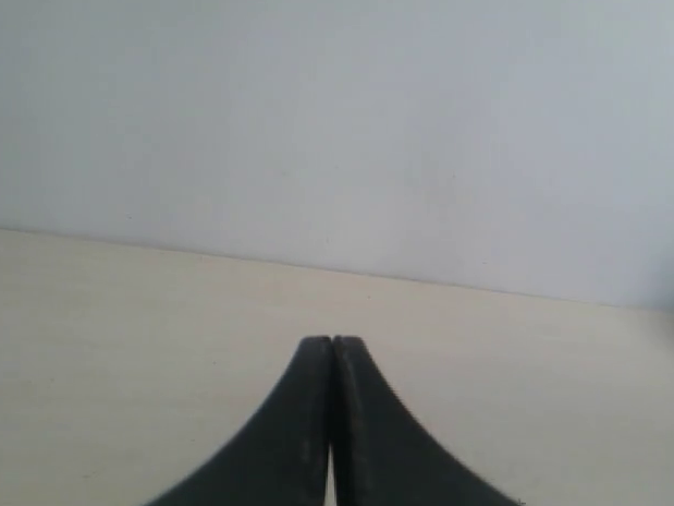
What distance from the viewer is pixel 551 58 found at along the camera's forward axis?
654 mm

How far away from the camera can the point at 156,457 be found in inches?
14.91

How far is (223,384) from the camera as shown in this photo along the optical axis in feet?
1.526

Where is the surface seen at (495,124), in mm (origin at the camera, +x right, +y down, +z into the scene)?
(203, -163, 682)

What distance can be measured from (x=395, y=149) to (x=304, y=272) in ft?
0.646

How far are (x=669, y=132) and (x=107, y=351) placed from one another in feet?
2.503

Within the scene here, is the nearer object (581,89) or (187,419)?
(187,419)

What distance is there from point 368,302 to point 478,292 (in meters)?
0.213

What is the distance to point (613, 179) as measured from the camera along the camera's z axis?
772 mm

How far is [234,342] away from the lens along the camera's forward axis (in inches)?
20.58

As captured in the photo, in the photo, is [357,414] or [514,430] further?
[514,430]

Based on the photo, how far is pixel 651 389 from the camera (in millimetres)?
663

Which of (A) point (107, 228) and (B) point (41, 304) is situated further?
(A) point (107, 228)

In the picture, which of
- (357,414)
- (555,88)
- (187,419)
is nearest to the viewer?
(357,414)

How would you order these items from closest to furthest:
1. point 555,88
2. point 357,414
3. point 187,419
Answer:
point 357,414 → point 187,419 → point 555,88

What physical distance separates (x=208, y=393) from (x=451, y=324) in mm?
342

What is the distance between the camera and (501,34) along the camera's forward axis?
623 mm

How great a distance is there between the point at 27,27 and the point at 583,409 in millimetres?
679

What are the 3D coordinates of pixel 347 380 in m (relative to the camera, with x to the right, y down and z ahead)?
(0.002, 0.022, 0.095)

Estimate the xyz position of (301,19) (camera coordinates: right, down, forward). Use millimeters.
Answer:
(-38, -247, 561)

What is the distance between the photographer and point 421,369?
22.40 inches

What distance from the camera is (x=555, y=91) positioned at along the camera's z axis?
0.679 meters

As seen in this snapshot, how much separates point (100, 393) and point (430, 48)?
48.8 centimetres
